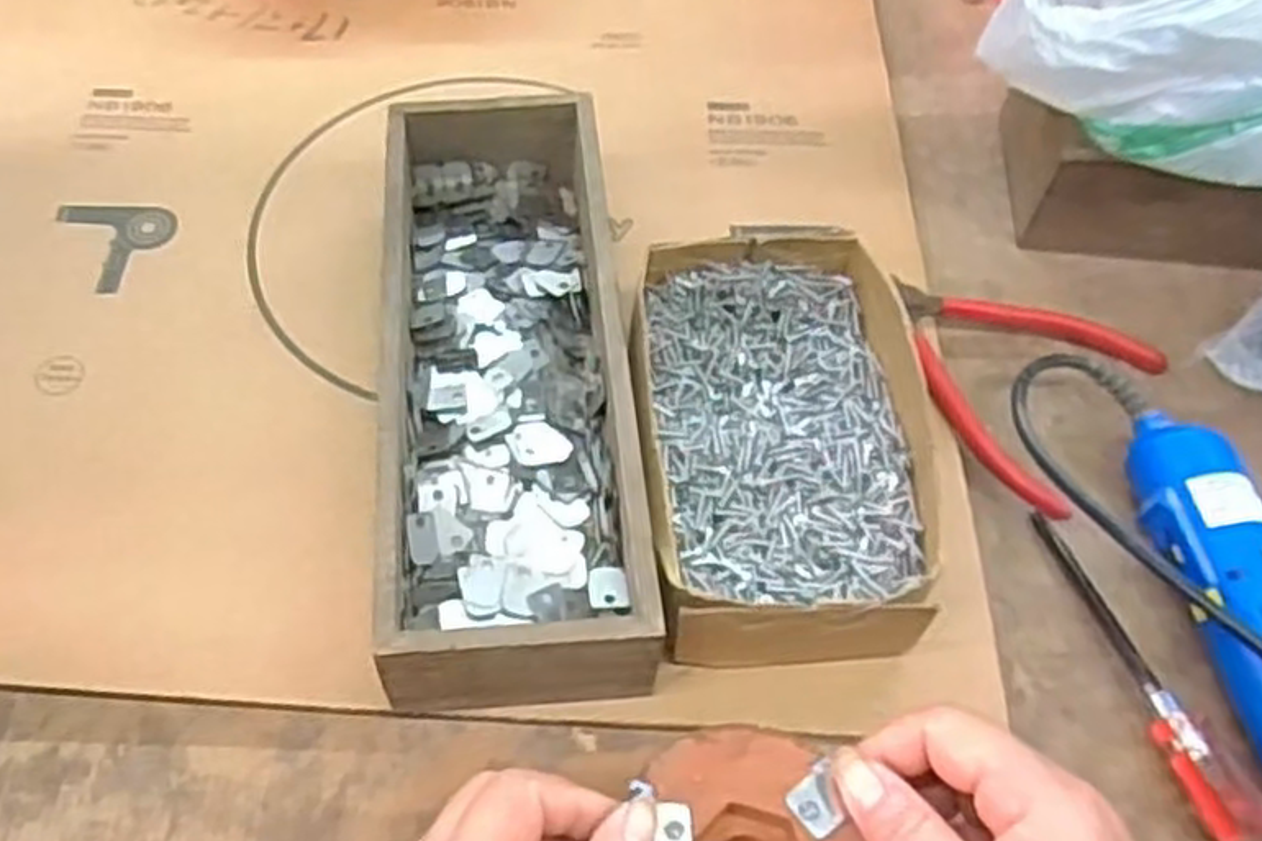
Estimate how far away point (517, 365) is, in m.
0.445
